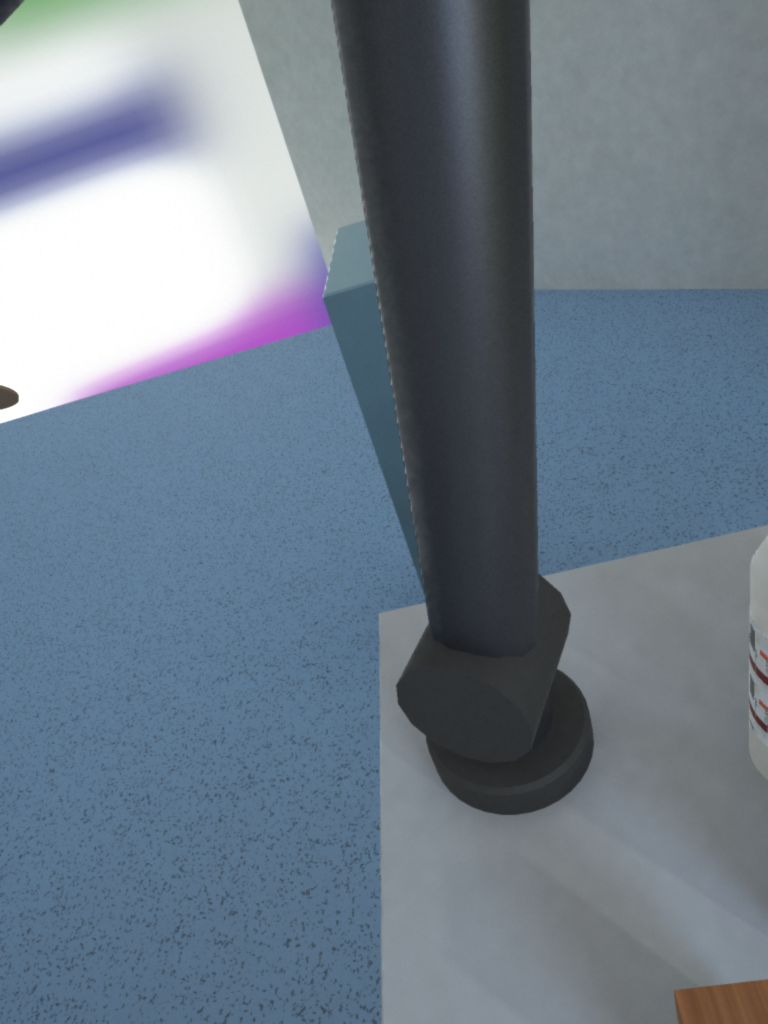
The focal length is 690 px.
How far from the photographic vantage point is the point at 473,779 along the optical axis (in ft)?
1.78

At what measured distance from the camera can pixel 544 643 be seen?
0.51 metres

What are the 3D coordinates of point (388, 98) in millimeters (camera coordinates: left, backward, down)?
(-2, -279, -168)

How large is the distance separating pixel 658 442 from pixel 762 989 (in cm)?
233.6

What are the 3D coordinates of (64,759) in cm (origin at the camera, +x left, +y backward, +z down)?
(95.3, -204.6, 73.8)

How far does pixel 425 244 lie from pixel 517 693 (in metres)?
0.30

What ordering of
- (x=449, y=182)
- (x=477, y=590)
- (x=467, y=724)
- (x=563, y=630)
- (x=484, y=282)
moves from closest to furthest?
(x=449, y=182), (x=484, y=282), (x=477, y=590), (x=467, y=724), (x=563, y=630)

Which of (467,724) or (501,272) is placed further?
(467,724)

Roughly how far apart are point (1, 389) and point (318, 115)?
4612mm

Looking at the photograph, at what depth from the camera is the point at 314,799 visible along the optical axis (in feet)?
5.52

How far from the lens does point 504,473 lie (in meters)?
0.39

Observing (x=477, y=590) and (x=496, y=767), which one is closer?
(x=477, y=590)

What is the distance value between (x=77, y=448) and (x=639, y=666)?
13.719 feet

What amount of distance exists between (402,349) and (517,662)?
0.25 meters

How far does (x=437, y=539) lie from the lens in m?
0.43

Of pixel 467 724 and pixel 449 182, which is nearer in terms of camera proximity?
pixel 449 182

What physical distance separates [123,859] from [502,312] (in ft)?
5.95

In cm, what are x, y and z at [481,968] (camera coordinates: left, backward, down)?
(-6.6, -46.5, 31.0)

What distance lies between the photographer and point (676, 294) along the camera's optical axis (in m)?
3.50

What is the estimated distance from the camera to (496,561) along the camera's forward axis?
0.43 metres

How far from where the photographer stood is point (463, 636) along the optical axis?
47.3 centimetres

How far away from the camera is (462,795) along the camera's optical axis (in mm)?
556

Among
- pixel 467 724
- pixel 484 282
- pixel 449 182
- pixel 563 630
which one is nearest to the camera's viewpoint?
pixel 449 182
